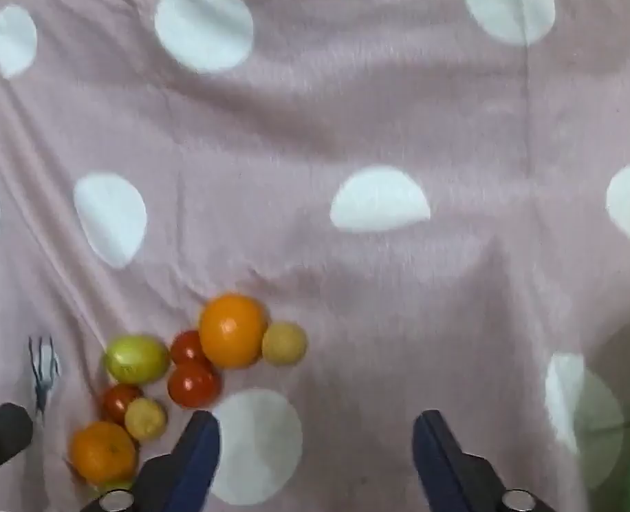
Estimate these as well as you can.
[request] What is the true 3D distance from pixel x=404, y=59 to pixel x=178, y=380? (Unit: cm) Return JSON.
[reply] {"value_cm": 24.5}
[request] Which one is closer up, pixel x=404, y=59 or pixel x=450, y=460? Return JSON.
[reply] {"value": "pixel x=450, y=460"}
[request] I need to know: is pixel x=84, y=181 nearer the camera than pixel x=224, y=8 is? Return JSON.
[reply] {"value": false}
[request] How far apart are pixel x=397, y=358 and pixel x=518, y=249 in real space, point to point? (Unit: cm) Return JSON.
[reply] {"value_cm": 9.1}
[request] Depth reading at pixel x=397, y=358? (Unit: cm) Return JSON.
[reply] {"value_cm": 22.2}
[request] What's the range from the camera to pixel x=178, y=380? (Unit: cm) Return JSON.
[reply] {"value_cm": 24.0}
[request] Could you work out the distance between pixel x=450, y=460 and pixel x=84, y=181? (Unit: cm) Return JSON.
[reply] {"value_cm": 29.6}
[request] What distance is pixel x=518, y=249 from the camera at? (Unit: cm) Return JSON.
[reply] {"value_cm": 21.7}
